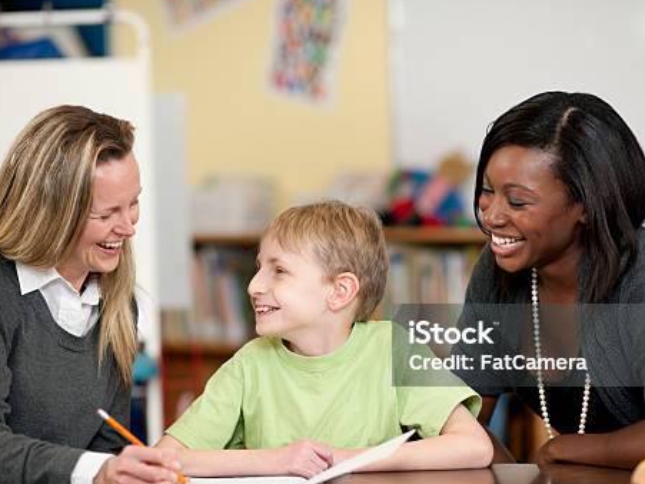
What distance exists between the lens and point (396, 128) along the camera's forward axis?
4.15 meters

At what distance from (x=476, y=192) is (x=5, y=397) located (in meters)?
0.67

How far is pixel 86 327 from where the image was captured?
171 centimetres

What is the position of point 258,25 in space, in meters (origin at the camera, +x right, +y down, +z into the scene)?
(-0.23, -0.77, 4.44)

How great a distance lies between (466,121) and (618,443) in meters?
2.59

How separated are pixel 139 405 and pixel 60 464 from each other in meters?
1.75

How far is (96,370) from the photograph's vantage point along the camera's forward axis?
5.52ft

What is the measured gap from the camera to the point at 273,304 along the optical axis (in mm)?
1633

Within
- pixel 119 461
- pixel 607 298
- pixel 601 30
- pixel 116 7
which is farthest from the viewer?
pixel 116 7

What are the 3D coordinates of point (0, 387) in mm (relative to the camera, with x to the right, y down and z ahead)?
(-388, 175, 1510)

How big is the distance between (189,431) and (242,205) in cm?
270

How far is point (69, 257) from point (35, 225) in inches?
3.3

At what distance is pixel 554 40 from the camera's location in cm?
389

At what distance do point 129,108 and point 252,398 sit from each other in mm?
1656

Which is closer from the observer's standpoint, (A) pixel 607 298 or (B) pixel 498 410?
(A) pixel 607 298

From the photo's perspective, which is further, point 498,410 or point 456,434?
point 498,410

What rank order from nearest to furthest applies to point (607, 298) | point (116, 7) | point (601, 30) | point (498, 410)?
1. point (607, 298)
2. point (498, 410)
3. point (601, 30)
4. point (116, 7)

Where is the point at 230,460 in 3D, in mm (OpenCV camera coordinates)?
(-109, 259, 1491)

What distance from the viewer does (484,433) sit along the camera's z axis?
5.16 feet

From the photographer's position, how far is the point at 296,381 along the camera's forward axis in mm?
1627

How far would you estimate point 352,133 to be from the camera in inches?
167

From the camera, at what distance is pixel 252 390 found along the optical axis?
1636mm

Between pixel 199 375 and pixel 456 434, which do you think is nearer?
pixel 456 434
